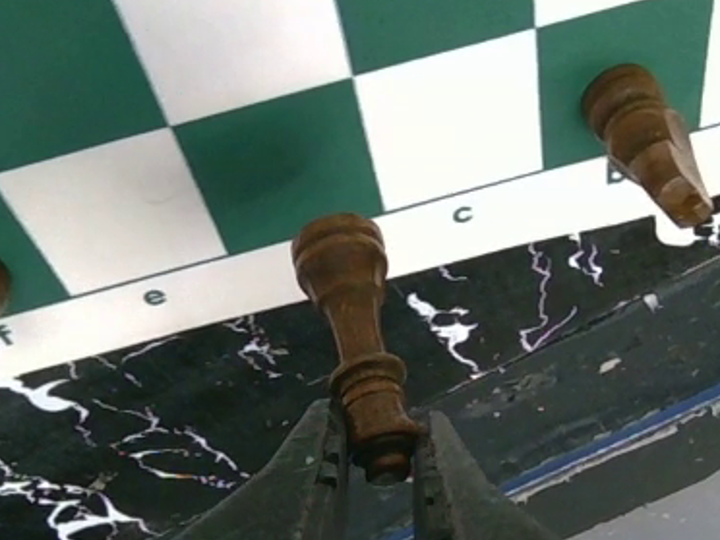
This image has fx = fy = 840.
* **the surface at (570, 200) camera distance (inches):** 7.8
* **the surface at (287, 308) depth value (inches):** 8.3
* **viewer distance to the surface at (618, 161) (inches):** 6.5
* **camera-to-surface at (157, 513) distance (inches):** 10.5
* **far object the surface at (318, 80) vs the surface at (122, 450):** surface at (122, 450)
